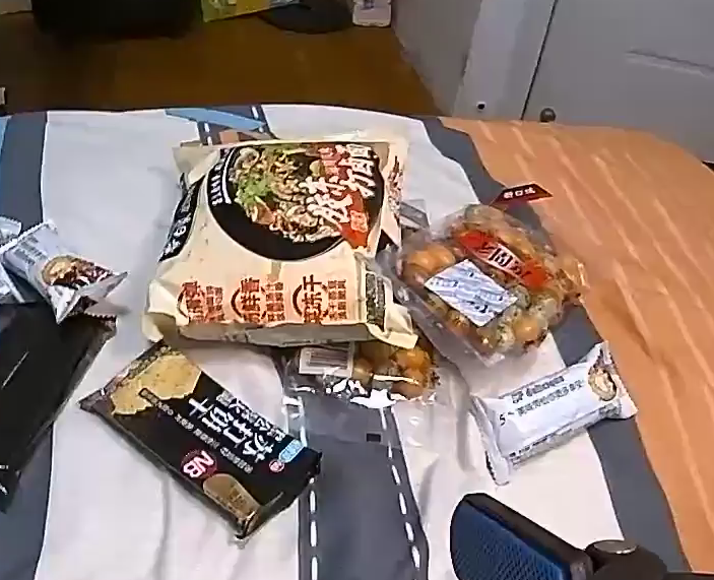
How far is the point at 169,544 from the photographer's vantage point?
1.079 ft

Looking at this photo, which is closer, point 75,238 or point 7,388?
point 7,388

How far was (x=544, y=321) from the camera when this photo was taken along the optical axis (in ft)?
1.39

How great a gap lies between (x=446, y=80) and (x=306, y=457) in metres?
1.26

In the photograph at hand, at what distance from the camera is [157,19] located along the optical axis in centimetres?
155.4

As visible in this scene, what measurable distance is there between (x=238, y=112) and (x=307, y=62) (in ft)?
3.38

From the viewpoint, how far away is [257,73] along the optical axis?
1.53m

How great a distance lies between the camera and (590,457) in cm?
39.8

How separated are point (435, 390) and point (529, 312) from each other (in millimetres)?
70

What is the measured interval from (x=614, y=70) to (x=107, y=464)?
4.392ft

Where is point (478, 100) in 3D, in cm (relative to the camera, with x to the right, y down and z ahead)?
(24.5, -36.6, 143.9)

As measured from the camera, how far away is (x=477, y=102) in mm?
1444

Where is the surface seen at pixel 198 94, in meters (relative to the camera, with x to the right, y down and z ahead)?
(-0.300, -0.385, 1.434)

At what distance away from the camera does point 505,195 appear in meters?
0.53

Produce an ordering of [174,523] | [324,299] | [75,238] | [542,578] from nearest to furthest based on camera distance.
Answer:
[542,578], [174,523], [324,299], [75,238]

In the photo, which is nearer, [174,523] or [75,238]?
[174,523]

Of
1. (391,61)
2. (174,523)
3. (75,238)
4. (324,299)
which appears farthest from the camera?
(391,61)

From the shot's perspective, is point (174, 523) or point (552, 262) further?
point (552, 262)

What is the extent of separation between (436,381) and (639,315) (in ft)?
0.51

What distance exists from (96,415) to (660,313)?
0.36 metres

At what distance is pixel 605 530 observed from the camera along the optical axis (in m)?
0.37

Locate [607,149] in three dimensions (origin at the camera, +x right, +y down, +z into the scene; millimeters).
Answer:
(225, -124, 641)

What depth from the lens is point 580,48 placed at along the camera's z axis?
53.87 inches
